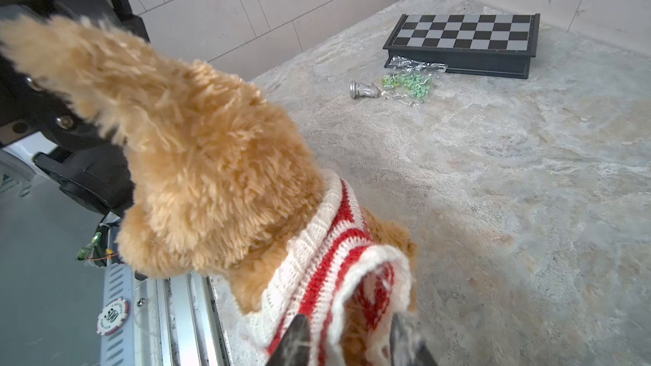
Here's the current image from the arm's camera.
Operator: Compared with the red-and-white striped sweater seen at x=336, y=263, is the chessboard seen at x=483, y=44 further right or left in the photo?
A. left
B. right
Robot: B. right
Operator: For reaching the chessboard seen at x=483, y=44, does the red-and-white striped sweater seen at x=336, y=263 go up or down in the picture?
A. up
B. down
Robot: A. up
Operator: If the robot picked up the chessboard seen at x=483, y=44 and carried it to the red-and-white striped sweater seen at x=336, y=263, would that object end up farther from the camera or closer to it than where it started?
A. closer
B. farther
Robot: A. closer
